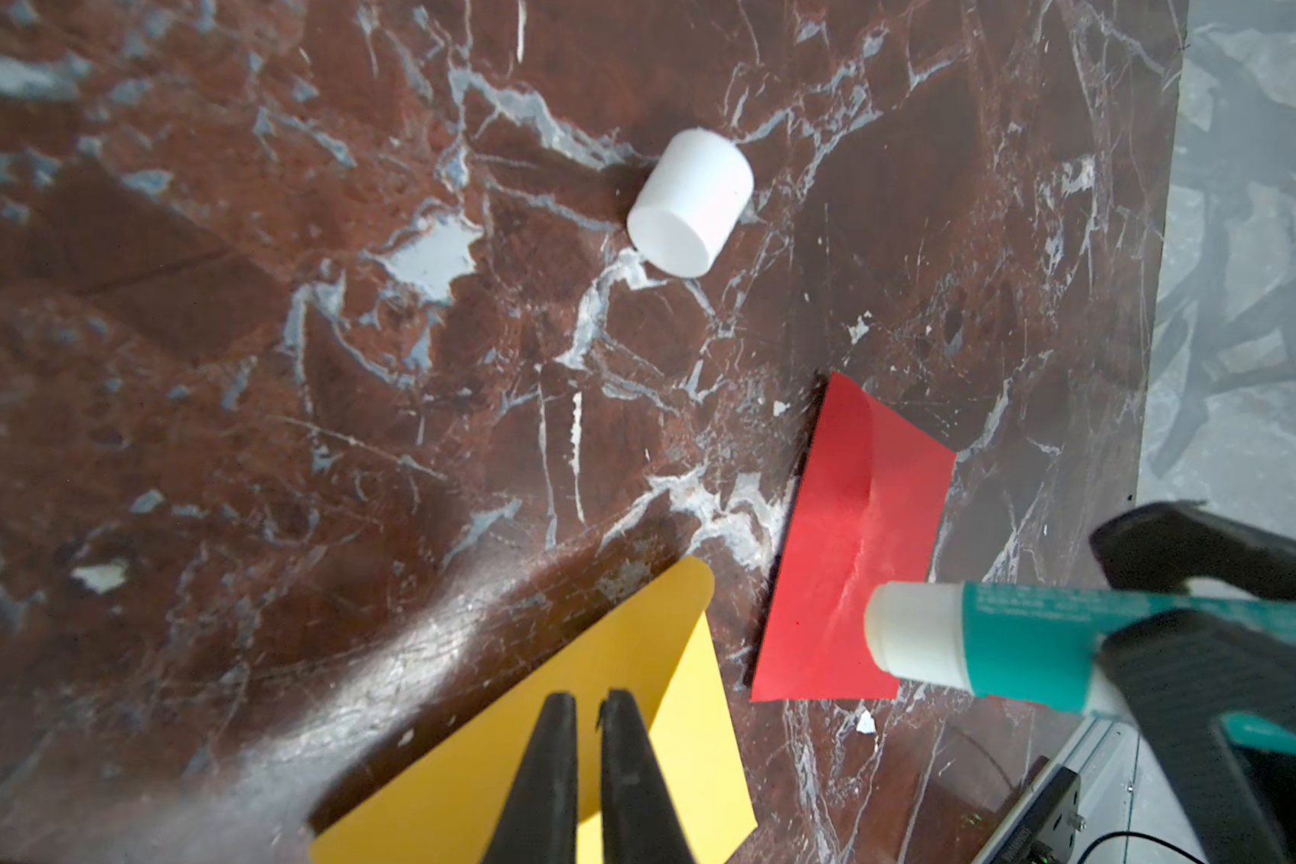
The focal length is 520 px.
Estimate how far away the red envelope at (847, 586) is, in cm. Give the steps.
Real size ~ 11.0 cm
Edges: (818, 700), (892, 411)
Size in pixels = sqrt((892 - 818)**2 + (700 - 411)**2) = 298 px
Depth = focal length * real size / size in pixels = 520 * 11.0 / 298 = 19.2 cm
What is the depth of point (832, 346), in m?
0.19
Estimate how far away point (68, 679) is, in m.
0.08
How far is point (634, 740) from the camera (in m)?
0.08
